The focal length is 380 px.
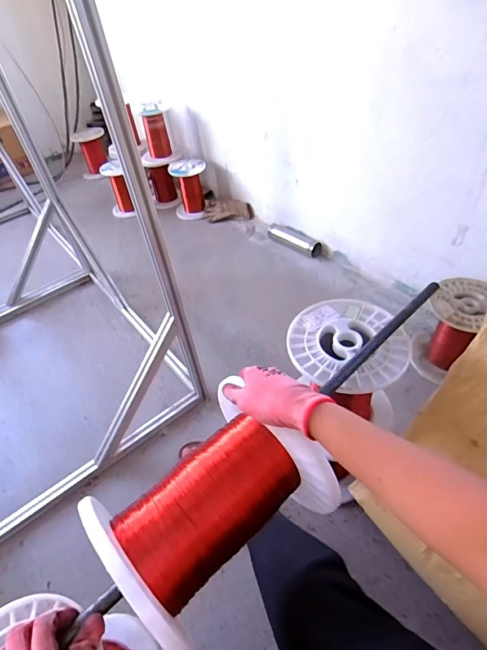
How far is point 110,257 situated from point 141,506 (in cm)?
144.4

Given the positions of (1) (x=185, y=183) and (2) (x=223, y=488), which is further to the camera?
(1) (x=185, y=183)

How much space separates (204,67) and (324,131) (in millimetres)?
658

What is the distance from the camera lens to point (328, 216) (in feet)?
4.538

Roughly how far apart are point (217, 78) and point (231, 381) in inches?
57.35

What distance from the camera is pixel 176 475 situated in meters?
0.451

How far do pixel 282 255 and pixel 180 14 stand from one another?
100.0 cm

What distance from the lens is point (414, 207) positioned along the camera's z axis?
1113mm

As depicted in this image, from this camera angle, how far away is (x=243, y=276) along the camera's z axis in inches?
59.68

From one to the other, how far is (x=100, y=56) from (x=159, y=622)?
68.4 centimetres

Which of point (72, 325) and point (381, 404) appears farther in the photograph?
point (72, 325)

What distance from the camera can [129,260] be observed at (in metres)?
1.622

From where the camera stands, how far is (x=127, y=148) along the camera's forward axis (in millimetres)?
623

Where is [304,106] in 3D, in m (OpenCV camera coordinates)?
(0.197, -0.701, 1.239)

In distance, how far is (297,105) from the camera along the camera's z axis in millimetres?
1259

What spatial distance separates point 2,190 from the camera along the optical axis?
2276 mm

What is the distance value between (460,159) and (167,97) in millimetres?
1356

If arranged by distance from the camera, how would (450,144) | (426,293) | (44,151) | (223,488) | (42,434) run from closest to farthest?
(223,488)
(426,293)
(450,144)
(42,434)
(44,151)

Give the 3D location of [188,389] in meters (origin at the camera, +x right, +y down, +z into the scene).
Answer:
(-0.161, 0.187, 1.123)

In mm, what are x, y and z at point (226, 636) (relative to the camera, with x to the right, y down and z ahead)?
(-33, 594, 730)

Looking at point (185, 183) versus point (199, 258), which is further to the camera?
point (185, 183)

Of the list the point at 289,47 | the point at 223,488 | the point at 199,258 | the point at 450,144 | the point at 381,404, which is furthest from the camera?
the point at 199,258

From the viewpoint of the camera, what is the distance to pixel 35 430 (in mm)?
1089
